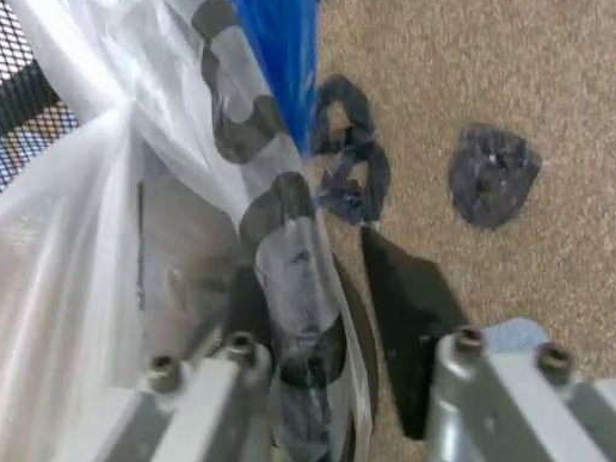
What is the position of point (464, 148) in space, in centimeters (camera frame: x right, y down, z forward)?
(12.5, -4.9, 32.0)

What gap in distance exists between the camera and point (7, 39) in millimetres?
404

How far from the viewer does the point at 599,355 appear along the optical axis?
0.279 metres

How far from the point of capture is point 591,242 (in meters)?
0.289

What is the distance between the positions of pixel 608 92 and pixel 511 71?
0.214 ft

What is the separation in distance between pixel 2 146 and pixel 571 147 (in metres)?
0.662

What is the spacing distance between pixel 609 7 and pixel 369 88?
0.178 m

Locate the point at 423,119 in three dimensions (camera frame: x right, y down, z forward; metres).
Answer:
(0.095, -0.069, 0.332)

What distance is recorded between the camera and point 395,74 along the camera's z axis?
0.341 metres

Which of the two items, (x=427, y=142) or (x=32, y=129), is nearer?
(x=427, y=142)

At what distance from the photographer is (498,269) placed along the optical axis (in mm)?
305

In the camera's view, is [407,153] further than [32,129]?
No

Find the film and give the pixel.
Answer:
(205, 219)

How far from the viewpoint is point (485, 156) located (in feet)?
1.036

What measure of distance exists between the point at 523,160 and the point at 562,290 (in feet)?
0.255

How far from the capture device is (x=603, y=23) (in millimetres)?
306

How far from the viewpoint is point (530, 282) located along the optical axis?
0.297 m

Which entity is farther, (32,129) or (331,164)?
(32,129)
